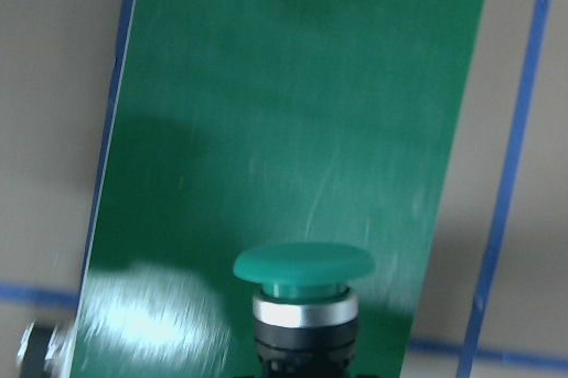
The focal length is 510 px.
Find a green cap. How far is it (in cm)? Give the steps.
Position in the image: (291, 271)
Endpoints: (234, 271), (371, 271)
Apparent size = 371 - 234 = 137 px
Physical size ≈ 4.0 cm
Distance from the camera = focal length · physical size / apparent size = 510 · 4.0 / 137 = 14.9 cm
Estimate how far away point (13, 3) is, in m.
0.266
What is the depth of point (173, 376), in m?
0.222
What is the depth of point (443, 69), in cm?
22.5
